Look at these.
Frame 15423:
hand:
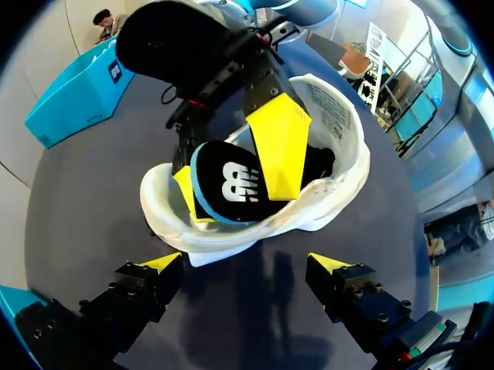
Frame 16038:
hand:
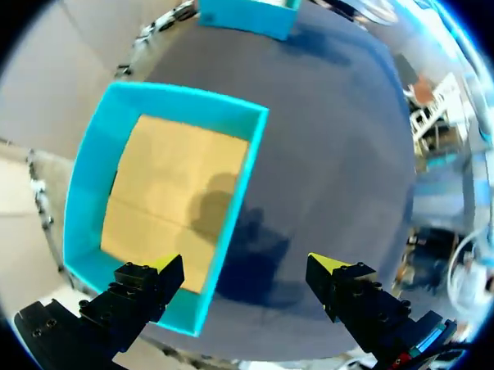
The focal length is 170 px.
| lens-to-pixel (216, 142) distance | 36 cm |
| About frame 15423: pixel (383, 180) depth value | 25 cm |
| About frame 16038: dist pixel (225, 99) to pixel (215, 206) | 21 cm |
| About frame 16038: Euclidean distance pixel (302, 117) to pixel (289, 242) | 30 cm |
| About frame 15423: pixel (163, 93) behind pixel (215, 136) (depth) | 4 cm |
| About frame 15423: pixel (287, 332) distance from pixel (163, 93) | 47 cm |
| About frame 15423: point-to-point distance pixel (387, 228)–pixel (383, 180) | 9 cm |
